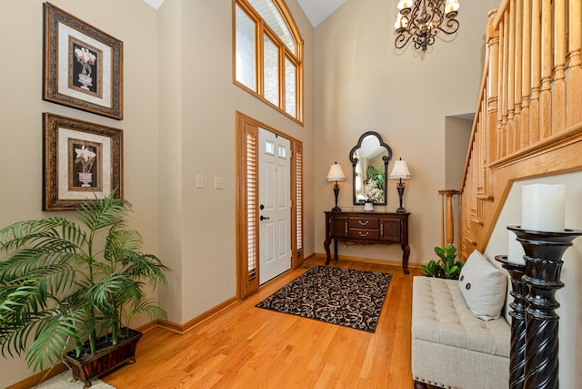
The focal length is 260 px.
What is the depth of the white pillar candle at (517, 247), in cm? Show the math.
Edge pixels: (512, 231), (512, 263)
Real size ≈ 12.9 cm
Apparent size = 263 - 231 = 32 px
Distance = focal length × real size / apparent size = 260 × 12.9 / 32 = 104.8 cm
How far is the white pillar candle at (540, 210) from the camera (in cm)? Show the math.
Edge pixels: (542, 183), (542, 231)
Real size ≈ 14.7 cm
Apparent size = 231 - 183 = 48 px
Distance = focal length × real size / apparent size = 260 × 14.7 / 48 = 79.6 cm
